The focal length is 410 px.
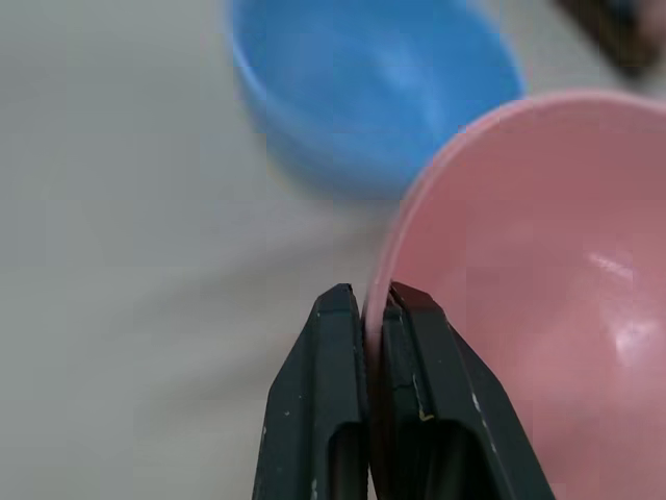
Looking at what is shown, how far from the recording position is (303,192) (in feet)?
0.64

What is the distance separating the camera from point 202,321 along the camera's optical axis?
16.1cm

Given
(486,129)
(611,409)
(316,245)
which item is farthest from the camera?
(316,245)

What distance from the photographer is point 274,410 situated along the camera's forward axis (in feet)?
0.20

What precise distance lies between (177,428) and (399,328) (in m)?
0.11

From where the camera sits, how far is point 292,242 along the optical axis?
0.610 feet

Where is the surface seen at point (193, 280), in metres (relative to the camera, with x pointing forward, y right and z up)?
(0.166, -0.054, -0.013)

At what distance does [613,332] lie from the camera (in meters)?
0.14

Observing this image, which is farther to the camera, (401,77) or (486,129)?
(401,77)

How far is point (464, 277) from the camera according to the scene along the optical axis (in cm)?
12.2

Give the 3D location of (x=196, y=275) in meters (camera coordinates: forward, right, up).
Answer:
(0.167, -0.053, -0.010)

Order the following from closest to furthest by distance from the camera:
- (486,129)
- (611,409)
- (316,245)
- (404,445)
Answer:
(404,445), (486,129), (611,409), (316,245)

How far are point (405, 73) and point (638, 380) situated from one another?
0.18m

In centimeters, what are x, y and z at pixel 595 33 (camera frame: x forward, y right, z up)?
(35.3, 23.4, 18.8)

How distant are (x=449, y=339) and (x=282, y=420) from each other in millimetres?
30

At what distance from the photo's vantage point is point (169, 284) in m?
0.16

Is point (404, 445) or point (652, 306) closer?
point (404, 445)

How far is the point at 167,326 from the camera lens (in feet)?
0.51

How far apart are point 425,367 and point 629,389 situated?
118mm

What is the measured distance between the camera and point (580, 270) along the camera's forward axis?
0.14 metres

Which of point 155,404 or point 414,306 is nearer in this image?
point 414,306
